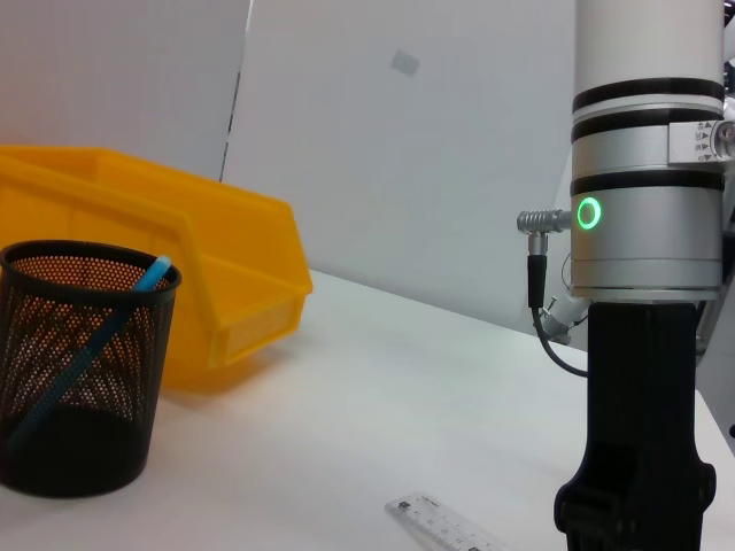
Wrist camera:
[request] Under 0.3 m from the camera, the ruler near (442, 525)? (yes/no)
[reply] no
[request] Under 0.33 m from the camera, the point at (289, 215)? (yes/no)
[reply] no
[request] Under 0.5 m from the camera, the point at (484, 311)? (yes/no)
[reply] no
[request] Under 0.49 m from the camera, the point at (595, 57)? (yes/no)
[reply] yes
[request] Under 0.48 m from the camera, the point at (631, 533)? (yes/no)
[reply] yes
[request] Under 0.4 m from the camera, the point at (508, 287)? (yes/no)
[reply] no
